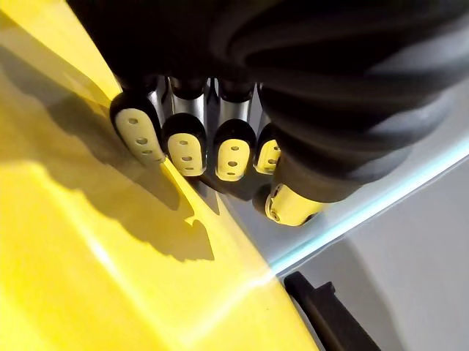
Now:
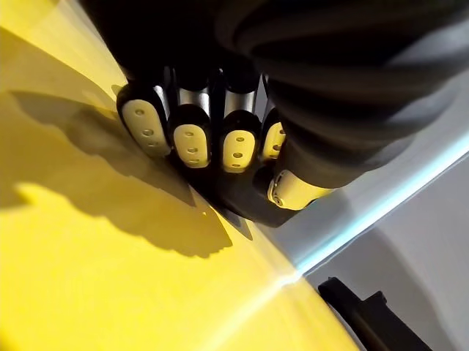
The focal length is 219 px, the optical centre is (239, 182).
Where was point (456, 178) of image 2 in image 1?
[424, 200]
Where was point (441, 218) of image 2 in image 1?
[406, 235]
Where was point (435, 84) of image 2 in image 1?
on the gripper
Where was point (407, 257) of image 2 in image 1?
[371, 268]
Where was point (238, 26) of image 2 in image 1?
on the gripper
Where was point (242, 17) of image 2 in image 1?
on the gripper
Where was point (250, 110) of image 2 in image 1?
on the gripper
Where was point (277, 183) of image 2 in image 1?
on the gripper
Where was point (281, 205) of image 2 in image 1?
on the gripper
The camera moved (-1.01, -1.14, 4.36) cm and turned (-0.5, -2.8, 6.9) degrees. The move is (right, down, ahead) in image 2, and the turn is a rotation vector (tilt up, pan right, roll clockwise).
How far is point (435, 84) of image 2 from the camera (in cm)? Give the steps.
In image 1: it moves with the camera, so can't triangulate
Estimated depth ~ 4.7 cm
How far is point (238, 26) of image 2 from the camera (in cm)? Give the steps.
In image 1: it moves with the camera, so can't triangulate
Estimated depth ~ 5.4 cm
